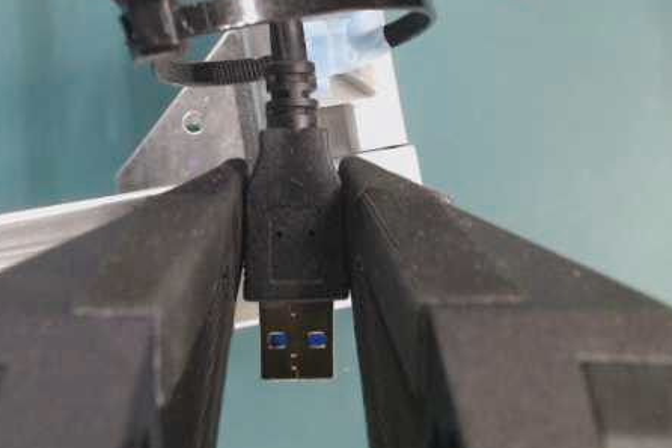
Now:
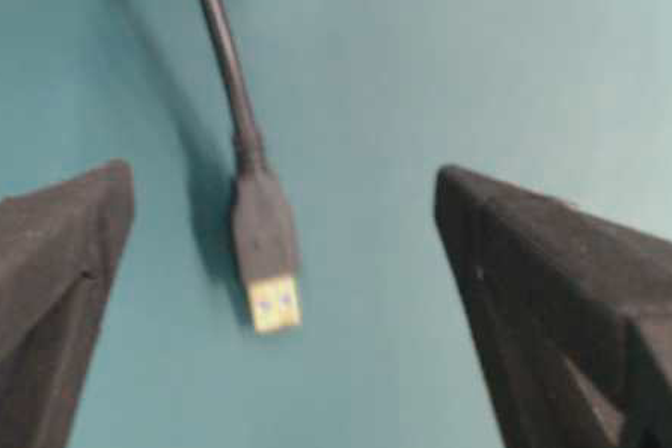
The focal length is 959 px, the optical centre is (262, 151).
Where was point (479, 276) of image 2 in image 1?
on the gripper
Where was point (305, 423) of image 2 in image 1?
out of view
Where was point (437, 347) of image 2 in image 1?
out of view
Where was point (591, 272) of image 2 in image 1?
on the gripper
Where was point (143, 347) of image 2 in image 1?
out of view
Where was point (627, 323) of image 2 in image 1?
on the gripper
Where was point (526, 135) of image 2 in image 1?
out of view
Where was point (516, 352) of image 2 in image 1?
on the gripper
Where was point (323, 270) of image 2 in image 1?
out of view
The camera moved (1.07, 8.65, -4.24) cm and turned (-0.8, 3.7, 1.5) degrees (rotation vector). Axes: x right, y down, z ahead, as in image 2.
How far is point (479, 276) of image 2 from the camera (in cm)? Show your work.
Same point in image 1: it moves with the camera, so can't triangulate
Estimated depth ≈ 14.2 cm
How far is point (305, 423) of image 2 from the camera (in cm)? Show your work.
Same point in image 1: out of view, so can't triangulate
Estimated depth ≈ 25.2 cm
